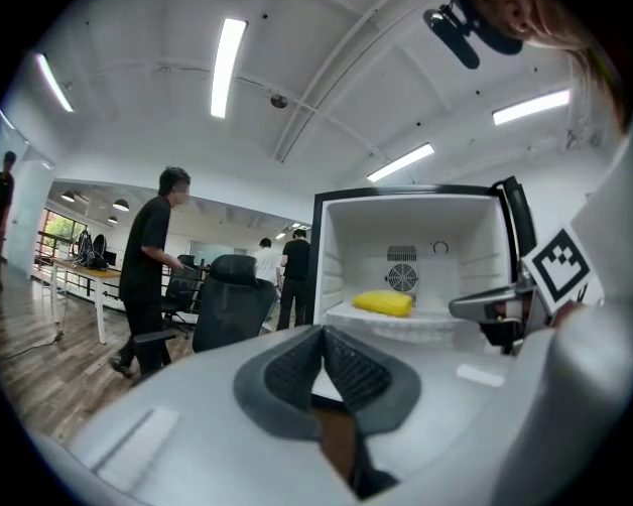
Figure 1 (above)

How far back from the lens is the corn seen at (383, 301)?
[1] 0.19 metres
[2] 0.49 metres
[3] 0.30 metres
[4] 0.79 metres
3

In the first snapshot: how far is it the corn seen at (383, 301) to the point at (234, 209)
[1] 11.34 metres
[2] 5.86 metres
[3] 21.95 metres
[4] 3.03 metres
4

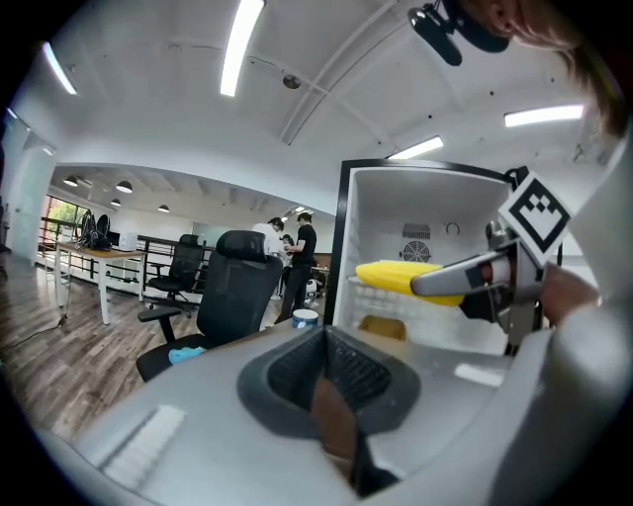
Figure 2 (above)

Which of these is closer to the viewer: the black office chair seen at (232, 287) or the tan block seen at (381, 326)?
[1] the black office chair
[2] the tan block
2

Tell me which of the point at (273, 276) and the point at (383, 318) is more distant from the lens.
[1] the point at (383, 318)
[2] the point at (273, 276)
2

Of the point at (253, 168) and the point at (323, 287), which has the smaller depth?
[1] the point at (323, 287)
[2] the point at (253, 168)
2

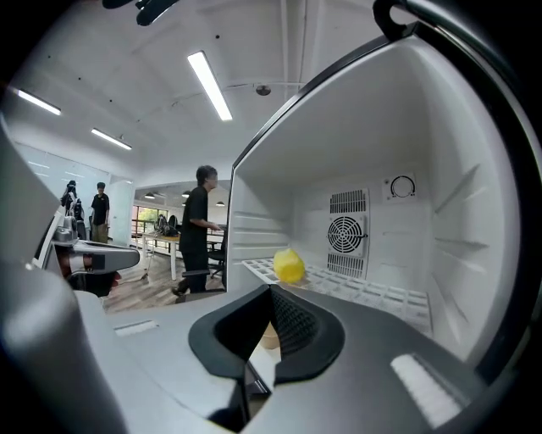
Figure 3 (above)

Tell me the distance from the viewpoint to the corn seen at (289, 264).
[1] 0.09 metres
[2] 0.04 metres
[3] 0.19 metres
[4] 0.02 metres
3

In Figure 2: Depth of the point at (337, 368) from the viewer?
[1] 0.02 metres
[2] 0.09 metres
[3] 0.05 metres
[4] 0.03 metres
2

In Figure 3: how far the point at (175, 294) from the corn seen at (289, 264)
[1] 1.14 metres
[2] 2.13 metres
2

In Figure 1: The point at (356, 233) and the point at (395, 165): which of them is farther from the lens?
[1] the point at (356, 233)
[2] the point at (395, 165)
2

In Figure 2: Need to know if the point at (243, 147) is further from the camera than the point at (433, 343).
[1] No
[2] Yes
2

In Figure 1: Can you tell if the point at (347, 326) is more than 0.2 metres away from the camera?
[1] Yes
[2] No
1

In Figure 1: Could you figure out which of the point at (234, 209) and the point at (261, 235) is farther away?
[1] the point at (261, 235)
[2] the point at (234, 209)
1

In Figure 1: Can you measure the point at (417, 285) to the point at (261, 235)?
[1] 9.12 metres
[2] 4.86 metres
2

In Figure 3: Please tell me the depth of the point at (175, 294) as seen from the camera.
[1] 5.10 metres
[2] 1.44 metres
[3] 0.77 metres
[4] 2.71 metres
2

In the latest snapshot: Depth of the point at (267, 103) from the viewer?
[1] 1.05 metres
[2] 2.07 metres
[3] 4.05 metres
2

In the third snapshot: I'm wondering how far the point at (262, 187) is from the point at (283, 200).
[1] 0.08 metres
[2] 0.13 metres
1

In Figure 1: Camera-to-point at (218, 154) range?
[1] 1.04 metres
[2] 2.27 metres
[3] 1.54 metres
2

